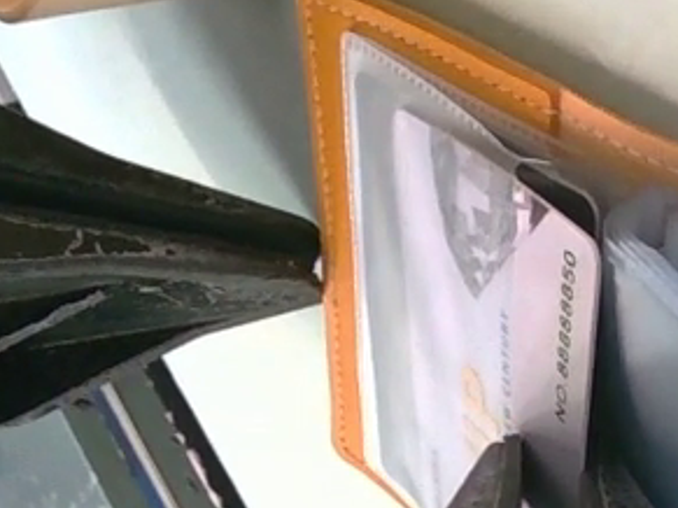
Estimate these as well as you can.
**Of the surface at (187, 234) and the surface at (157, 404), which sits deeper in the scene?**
the surface at (157, 404)

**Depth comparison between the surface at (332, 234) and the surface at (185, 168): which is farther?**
the surface at (185, 168)

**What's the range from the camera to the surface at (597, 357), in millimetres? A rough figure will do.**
127 millimetres

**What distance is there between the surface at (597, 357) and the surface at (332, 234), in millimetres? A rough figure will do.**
76 millimetres

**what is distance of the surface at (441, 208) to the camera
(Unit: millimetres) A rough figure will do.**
155 millimetres

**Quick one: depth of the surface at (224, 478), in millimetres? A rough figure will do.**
317 millimetres

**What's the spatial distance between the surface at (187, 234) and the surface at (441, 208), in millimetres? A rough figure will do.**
59 millimetres

